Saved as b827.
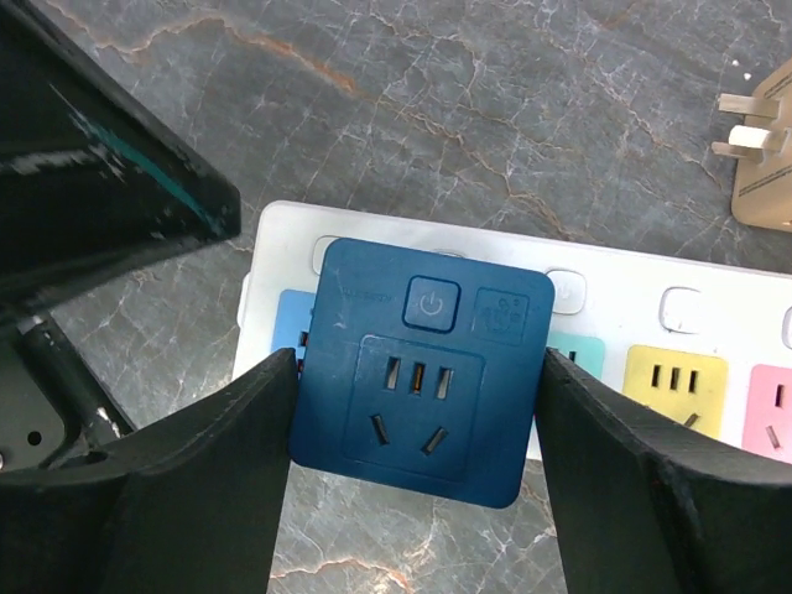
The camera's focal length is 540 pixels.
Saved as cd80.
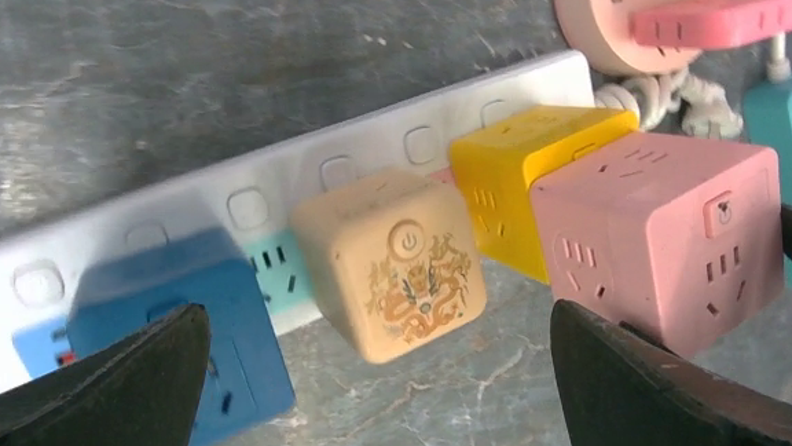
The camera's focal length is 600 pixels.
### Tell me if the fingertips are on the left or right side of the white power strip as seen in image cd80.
right

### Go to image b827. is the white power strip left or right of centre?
right

